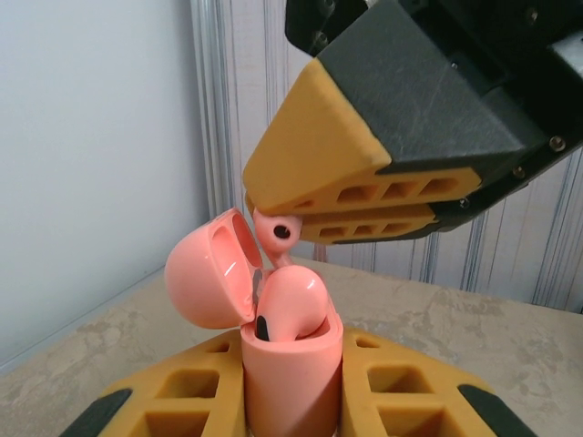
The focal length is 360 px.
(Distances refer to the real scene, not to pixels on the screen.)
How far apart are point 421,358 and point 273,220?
0.165 feet

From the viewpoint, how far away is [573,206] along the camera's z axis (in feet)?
1.82

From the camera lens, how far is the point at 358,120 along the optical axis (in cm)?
8.5

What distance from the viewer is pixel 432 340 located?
48.6cm

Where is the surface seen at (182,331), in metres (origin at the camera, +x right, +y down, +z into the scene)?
(-0.152, 0.167, 0.512)

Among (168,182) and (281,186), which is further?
(168,182)

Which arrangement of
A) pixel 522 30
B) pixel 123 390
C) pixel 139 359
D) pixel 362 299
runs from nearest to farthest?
1. pixel 123 390
2. pixel 522 30
3. pixel 139 359
4. pixel 362 299

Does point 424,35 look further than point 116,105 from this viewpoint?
No

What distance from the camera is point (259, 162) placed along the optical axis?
0.330 feet

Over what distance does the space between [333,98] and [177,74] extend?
76.0cm

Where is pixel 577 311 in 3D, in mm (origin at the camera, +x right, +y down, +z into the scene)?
(493, 162, 597)

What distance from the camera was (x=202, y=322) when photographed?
0.239ft

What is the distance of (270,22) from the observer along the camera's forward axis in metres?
0.67

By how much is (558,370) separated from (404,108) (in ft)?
1.66

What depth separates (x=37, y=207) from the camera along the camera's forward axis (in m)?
0.54

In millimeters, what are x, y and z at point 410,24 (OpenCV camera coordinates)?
(33, -52, 96)

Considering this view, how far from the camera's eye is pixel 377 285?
62.1cm

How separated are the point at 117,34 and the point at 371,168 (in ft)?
2.26

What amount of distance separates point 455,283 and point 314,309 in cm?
68.4

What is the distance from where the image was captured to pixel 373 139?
83 mm

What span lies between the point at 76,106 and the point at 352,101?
0.62 meters

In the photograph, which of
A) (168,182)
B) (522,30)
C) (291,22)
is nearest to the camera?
(522,30)
